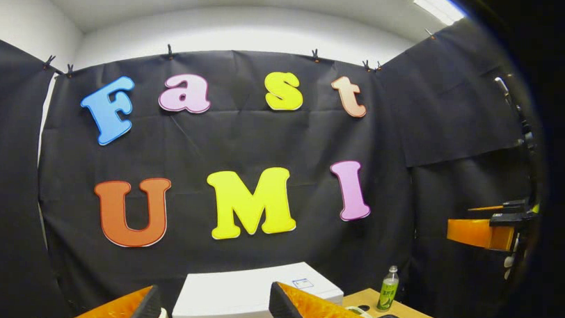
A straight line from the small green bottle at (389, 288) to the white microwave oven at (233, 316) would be 56.2 centimeters long.
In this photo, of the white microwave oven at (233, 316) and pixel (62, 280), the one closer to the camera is the white microwave oven at (233, 316).
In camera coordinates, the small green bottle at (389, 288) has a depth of 59.1 centimeters.
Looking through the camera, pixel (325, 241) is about 90.5 centimeters away.
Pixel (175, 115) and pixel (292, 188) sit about 60.4 centimeters from each other.
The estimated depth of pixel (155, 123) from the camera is 79.7 centimeters.
